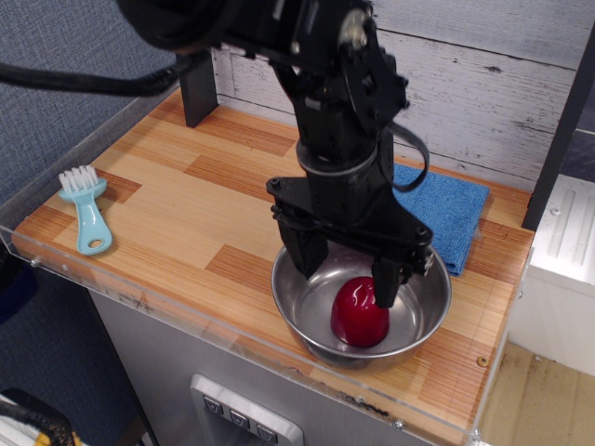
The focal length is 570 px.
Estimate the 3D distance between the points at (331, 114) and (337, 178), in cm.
3.4
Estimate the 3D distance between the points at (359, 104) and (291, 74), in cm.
4.1
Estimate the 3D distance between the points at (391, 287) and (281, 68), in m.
0.14
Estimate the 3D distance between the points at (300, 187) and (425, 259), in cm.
8.2
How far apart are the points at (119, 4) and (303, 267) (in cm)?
21.6
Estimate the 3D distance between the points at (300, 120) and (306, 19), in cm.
7.2
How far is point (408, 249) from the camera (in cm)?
30.4
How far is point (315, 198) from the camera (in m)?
0.30
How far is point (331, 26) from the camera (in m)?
0.21
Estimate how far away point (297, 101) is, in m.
0.26
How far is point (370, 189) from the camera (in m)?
0.30
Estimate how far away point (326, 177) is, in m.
0.27
